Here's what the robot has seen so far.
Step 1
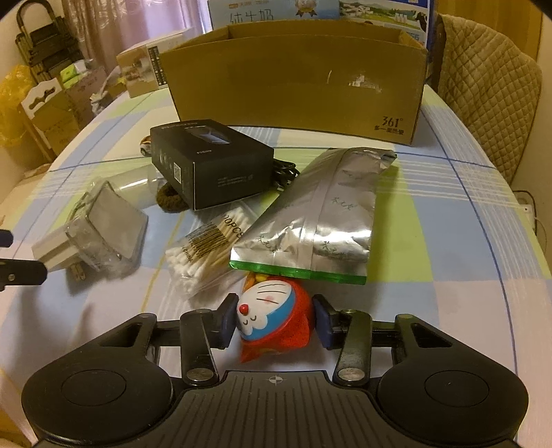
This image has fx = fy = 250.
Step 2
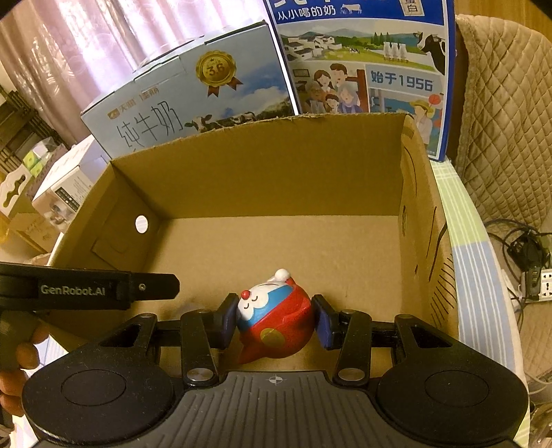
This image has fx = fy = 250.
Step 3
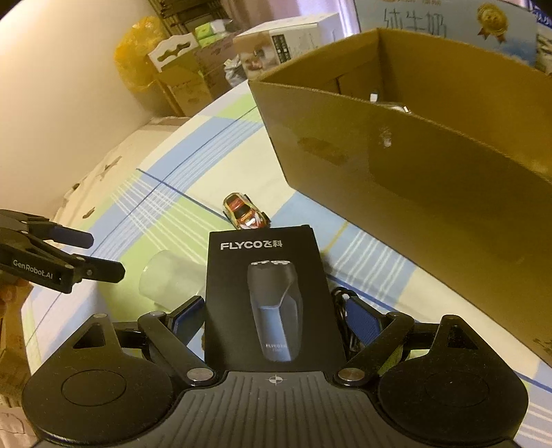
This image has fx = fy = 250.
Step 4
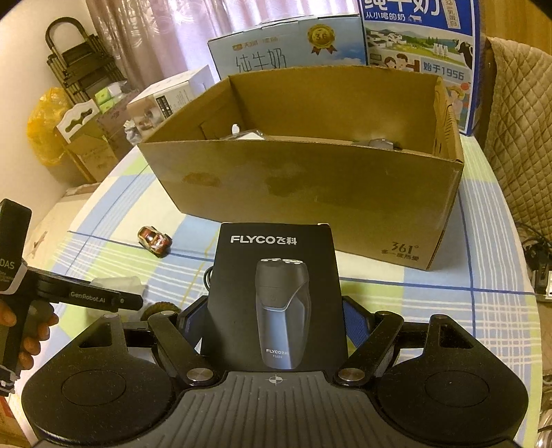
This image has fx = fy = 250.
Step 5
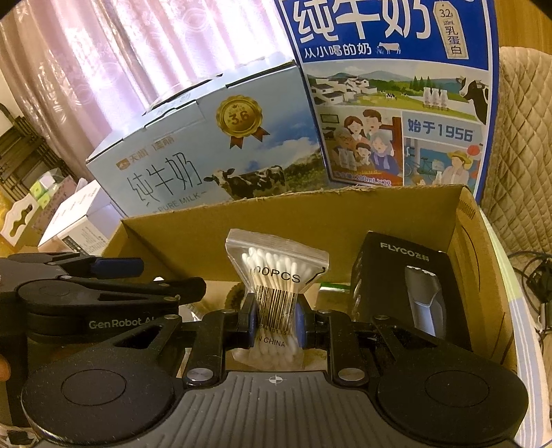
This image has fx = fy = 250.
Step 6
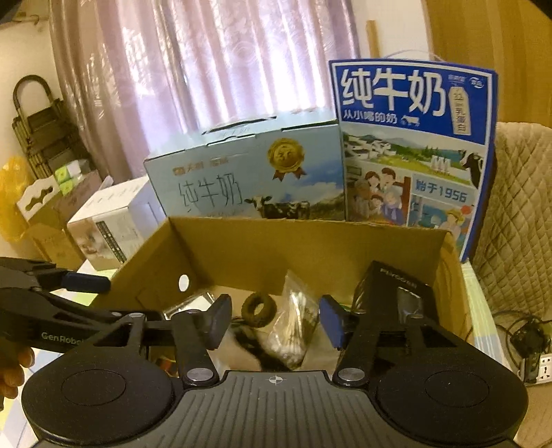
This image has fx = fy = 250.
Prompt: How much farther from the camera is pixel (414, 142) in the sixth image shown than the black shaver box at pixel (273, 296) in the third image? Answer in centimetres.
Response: 12.6 centimeters

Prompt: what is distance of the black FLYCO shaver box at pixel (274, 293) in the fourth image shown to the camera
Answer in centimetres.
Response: 12.0 centimeters

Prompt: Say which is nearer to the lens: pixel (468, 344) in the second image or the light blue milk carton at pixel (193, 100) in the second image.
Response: pixel (468, 344) in the second image

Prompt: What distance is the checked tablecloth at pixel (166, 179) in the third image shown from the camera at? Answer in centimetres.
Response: 36.9 centimeters

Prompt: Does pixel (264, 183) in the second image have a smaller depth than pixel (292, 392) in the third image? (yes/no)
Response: no

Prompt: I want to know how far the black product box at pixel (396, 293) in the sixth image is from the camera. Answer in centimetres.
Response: 20.9 centimeters

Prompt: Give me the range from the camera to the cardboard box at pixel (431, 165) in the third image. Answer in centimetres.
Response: 10.9 centimeters

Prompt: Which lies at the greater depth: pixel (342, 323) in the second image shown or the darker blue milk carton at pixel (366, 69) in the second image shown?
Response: the darker blue milk carton at pixel (366, 69) in the second image shown

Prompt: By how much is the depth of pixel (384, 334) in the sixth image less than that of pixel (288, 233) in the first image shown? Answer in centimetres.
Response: 6.9 centimeters

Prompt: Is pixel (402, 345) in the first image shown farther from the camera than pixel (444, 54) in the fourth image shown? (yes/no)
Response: no

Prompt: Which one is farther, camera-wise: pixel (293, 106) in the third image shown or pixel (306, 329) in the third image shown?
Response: pixel (293, 106) in the third image shown

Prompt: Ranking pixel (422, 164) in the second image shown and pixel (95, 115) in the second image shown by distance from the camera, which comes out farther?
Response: pixel (95, 115) in the second image shown

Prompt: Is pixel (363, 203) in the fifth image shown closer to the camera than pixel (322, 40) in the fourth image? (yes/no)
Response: yes

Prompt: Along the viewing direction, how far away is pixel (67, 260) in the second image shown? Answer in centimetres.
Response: 21.1 centimeters

